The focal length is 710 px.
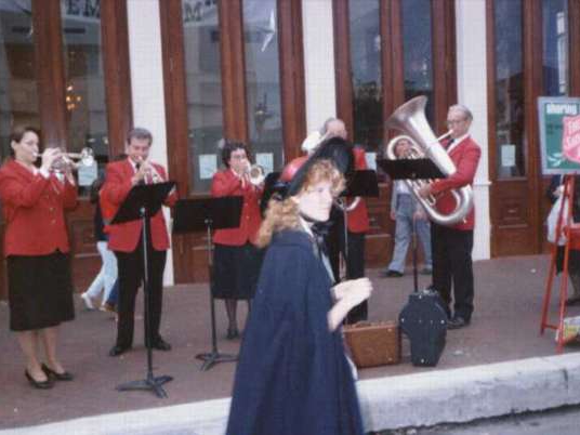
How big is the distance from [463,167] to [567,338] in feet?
5.37

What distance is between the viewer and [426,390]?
4.68 meters

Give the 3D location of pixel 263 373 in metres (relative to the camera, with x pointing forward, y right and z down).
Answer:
(2.80, -0.11, 0.62)

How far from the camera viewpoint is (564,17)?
33.6 ft

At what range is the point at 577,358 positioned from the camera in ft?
16.9

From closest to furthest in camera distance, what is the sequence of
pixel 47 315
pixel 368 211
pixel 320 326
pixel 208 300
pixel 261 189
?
1. pixel 320 326
2. pixel 47 315
3. pixel 261 189
4. pixel 208 300
5. pixel 368 211

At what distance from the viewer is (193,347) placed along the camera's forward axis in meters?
6.07

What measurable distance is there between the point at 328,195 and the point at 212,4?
652cm

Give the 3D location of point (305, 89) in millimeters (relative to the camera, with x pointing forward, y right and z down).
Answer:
(9220, 205, -1672)

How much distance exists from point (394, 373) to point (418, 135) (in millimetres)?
2263

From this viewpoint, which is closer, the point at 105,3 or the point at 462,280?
the point at 462,280

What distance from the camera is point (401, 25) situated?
9.66m

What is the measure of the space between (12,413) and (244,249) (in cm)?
237

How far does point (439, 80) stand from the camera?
9.81 metres

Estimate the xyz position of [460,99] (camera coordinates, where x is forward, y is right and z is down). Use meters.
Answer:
(9.84, 2.37, -1.65)

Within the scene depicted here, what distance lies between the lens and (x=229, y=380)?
512cm

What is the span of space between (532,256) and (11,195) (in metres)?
7.57

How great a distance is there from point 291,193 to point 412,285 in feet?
18.2

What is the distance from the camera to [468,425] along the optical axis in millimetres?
4791

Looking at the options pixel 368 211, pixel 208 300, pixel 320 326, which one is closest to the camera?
pixel 320 326

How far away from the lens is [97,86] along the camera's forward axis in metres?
8.59

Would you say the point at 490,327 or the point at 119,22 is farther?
the point at 119,22

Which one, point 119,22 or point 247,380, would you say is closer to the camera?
point 247,380
